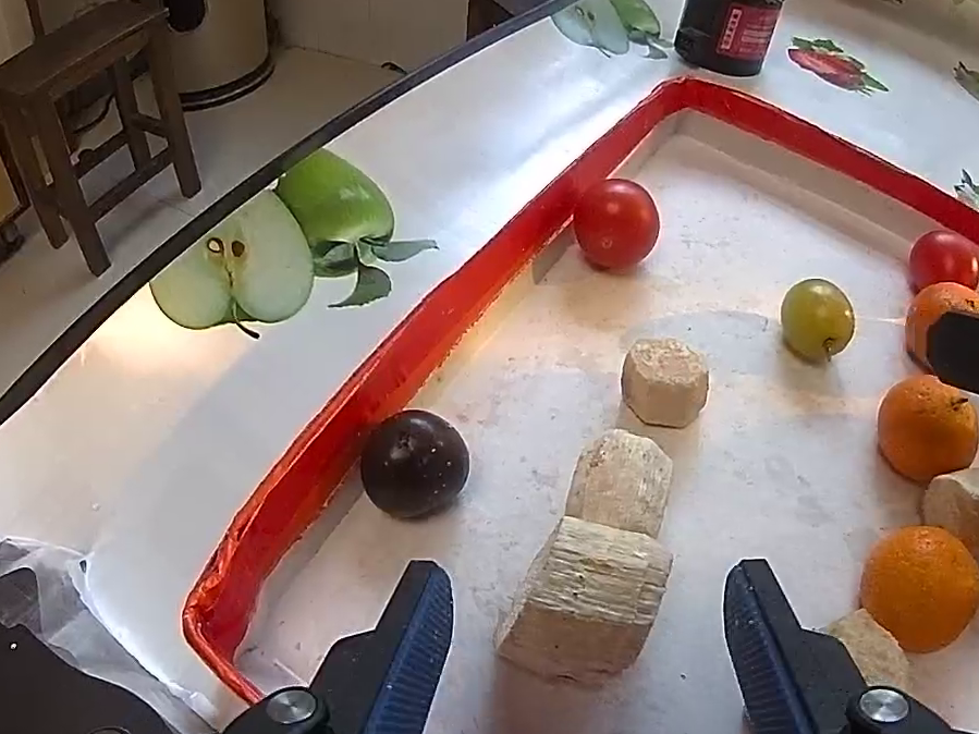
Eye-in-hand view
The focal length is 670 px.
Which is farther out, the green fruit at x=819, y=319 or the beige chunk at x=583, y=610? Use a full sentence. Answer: Given the green fruit at x=819, y=319 and the beige chunk at x=583, y=610, the farther one from the lens is the green fruit.
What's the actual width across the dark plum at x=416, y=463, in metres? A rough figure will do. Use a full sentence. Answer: To grasp the dark plum at x=416, y=463, the gripper must open about 0.03 metres.
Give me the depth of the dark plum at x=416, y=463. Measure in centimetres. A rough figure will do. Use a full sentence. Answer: In camera coordinates, the dark plum at x=416, y=463 has a depth of 16 centimetres.
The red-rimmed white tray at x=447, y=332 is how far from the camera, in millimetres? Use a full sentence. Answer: The z-distance from the camera to the red-rimmed white tray at x=447, y=332 is 189 millimetres.
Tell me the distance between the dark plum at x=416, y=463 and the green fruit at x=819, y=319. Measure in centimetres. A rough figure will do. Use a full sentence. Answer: A straight line from the dark plum at x=416, y=463 to the green fruit at x=819, y=319 would be 14 centimetres long.
